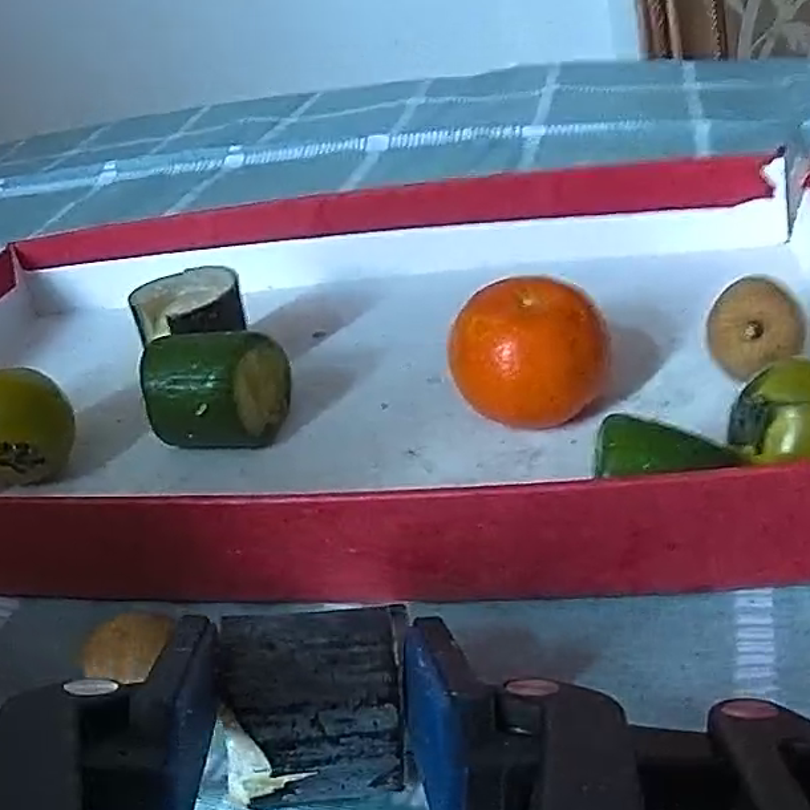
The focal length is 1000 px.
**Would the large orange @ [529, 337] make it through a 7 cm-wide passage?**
yes

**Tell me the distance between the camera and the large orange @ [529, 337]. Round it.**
25 cm

